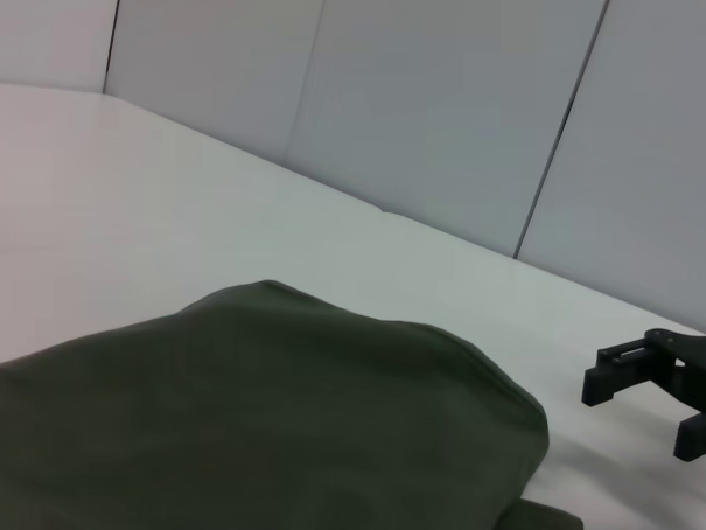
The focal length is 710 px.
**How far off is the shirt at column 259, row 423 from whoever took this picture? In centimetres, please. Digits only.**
35.8

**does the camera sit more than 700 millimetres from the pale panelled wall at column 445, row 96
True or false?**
true

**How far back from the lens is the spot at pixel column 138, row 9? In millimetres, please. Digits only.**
1148

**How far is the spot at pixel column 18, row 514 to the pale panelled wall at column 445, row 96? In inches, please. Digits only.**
30.2

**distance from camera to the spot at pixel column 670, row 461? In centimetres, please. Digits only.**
45.9

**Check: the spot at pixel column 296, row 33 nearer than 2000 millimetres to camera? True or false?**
true

